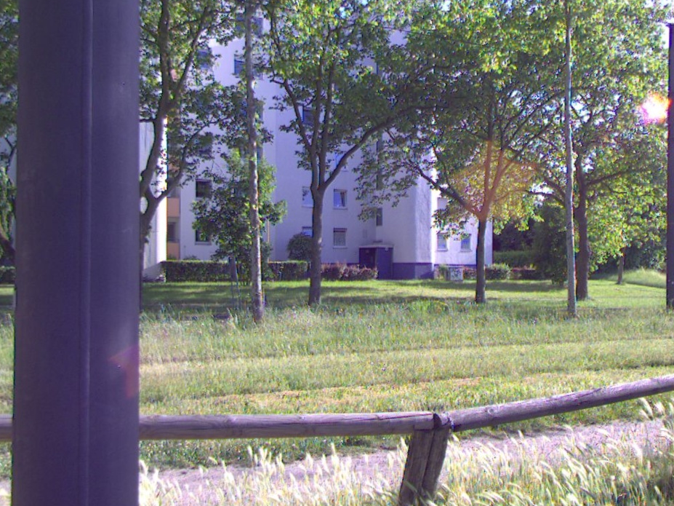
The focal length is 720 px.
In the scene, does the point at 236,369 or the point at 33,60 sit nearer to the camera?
the point at 33,60

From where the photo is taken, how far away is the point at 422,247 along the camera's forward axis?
52.1m

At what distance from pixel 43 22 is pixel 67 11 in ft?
0.22

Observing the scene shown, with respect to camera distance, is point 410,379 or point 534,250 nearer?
point 410,379

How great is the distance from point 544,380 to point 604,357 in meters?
2.53

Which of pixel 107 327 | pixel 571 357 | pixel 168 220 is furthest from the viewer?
pixel 168 220

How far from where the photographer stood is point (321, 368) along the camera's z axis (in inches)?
347

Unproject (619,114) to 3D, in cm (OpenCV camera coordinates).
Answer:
(1162, -545, 2905)

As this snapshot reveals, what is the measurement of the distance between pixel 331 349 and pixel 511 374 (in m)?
3.38

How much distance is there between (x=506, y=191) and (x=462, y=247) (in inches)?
639

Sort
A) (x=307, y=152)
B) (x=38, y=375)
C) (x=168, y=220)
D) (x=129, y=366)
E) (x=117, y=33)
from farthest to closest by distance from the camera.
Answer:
(x=168, y=220) → (x=307, y=152) → (x=129, y=366) → (x=38, y=375) → (x=117, y=33)

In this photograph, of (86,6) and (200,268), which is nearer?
(86,6)

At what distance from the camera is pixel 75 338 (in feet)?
35.6

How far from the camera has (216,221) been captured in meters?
36.8

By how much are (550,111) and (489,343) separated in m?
25.2

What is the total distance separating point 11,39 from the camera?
6.05 ft

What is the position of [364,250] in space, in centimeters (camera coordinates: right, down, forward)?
(217, -20, 5435)

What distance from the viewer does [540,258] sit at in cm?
4788

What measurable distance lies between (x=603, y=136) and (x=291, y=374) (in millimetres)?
27469

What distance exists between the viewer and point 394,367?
30.1 ft

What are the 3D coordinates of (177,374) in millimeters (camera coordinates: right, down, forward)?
(-1811, 1332, 8221)

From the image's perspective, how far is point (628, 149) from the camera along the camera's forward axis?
94.1ft

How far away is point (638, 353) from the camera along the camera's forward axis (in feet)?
34.7
